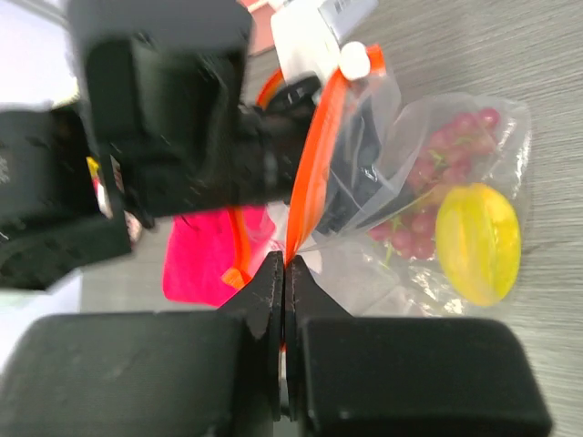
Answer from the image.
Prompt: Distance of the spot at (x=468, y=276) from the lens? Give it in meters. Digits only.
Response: 0.282

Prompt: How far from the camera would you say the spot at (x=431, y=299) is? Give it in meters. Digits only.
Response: 0.330

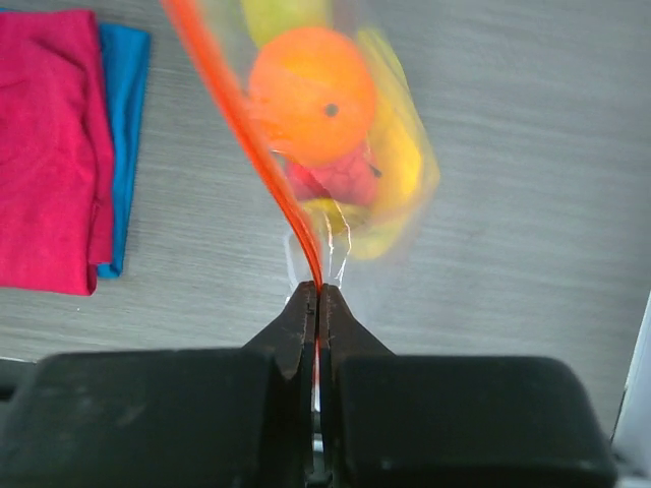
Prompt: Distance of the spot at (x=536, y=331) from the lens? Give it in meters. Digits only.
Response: 0.392

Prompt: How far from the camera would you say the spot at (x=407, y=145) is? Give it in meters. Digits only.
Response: 0.364

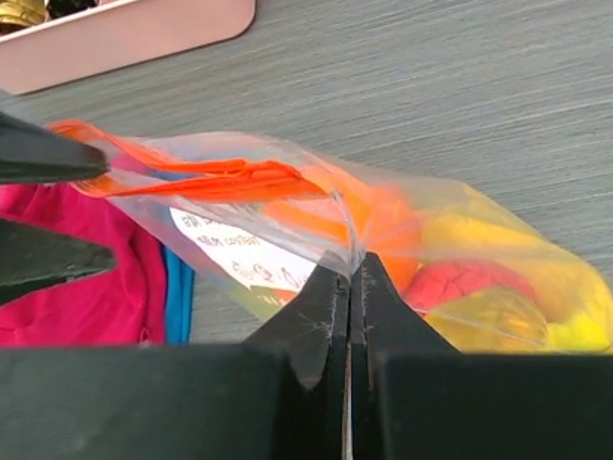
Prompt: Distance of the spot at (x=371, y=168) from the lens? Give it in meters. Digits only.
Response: 0.418

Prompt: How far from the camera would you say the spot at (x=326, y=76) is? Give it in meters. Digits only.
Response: 0.467

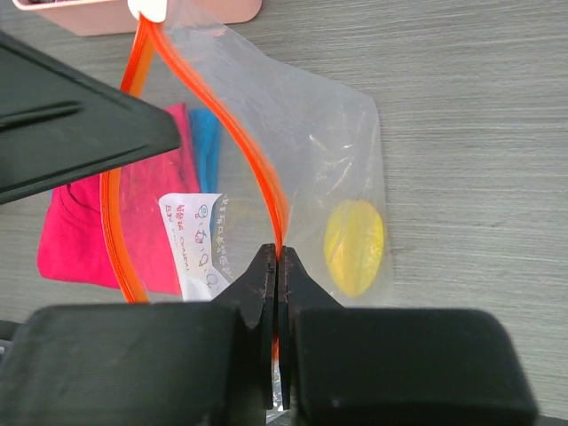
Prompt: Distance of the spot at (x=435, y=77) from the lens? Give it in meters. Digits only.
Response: 0.373

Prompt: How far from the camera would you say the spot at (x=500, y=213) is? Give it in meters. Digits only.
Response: 0.354

